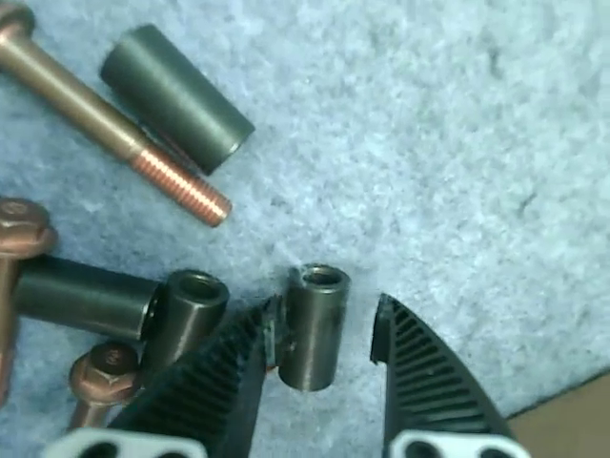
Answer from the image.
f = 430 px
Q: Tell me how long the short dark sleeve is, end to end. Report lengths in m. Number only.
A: 0.036
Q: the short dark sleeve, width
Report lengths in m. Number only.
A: 0.015
